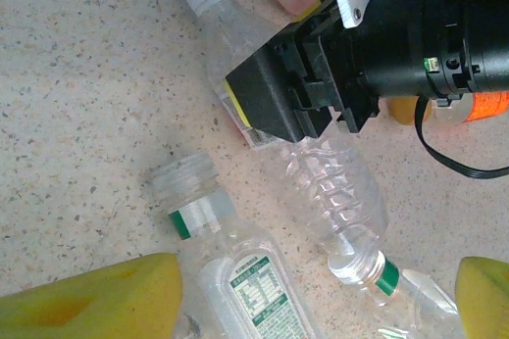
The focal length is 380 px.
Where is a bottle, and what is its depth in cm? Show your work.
Pixel: (408, 308)
Opposite edges: (380, 332), (433, 280)
Size in pixels = sqrt((433 - 380)^2 + (332 - 280)^2) = 74 px
Physical size ≈ 6.5 cm
Distance from the camera = focal length * physical size / size in pixels = 380 * 6.5 / 74 = 33.4 cm
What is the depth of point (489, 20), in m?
0.158
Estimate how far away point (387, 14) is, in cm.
18.8
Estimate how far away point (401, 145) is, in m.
0.410
